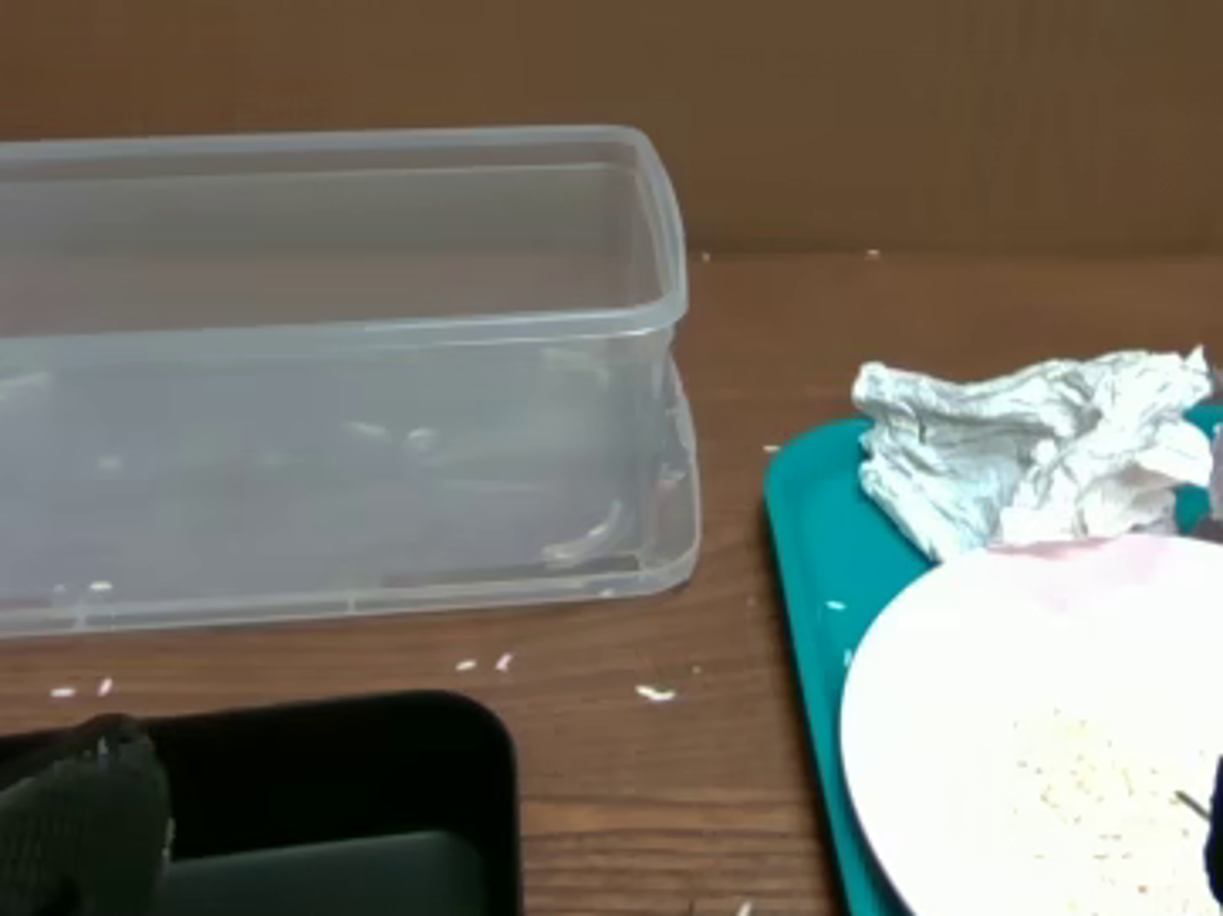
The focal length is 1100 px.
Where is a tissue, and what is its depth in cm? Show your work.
Position in the image: (1045, 454)
Endpoints: (865, 463), (1206, 448)
Size in pixels = √((1206 - 865)² + (463 - 448)²) = 341 px
Real size ≈ 11.5 cm
Distance = focal length × real size / size in pixels = 1100 × 11.5 / 341 = 37.1 cm
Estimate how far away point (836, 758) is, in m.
0.30
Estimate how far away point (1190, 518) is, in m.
0.38
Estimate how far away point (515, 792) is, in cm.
24.8
